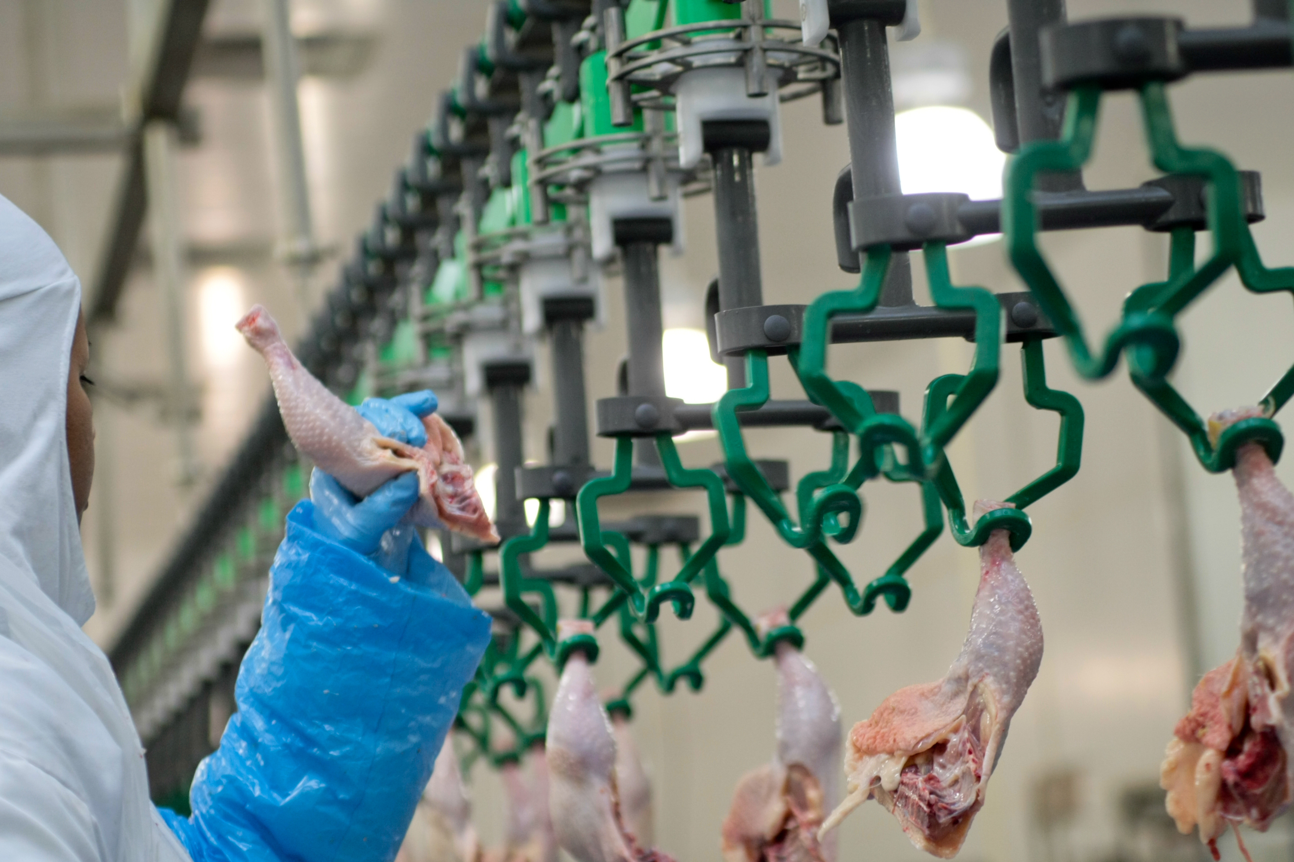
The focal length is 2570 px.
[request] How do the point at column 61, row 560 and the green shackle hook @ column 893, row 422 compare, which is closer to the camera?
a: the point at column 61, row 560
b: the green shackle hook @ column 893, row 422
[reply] b
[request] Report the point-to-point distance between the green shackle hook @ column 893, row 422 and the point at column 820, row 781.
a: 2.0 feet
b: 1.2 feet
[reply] a
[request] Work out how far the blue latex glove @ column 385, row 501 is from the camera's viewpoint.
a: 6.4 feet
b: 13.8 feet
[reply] a
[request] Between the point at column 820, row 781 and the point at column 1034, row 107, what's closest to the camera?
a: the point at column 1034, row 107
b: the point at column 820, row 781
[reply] a
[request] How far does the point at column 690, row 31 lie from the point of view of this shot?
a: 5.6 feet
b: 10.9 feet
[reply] a
